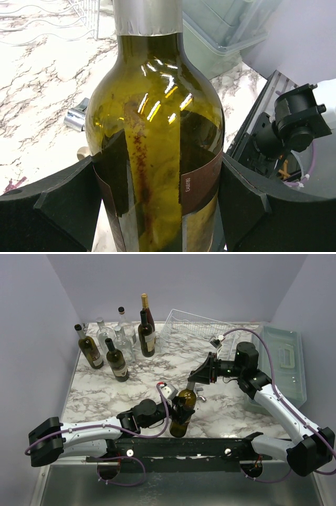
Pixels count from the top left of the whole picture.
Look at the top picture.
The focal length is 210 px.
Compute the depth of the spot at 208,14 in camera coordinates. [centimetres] 36.4cm
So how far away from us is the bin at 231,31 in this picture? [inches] 14.1in
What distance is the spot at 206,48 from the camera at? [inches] 14.8in
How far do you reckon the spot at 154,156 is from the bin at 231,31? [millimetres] 348mm
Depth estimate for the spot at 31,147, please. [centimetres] 28.7cm
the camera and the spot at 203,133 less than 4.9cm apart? nope
